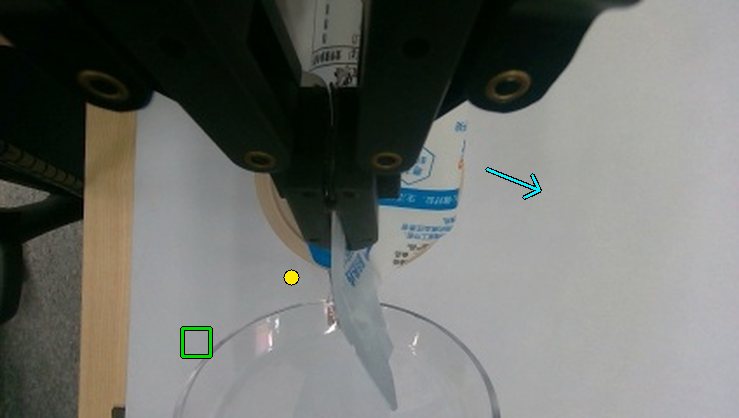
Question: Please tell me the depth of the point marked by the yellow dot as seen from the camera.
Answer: I'd estimate 24.5 cm.

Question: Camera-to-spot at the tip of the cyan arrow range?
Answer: That's 23.3 cm.

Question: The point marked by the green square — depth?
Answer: The depth is 25.3 cm.

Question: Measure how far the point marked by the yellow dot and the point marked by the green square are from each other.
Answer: They're about 8.1 cm apart.

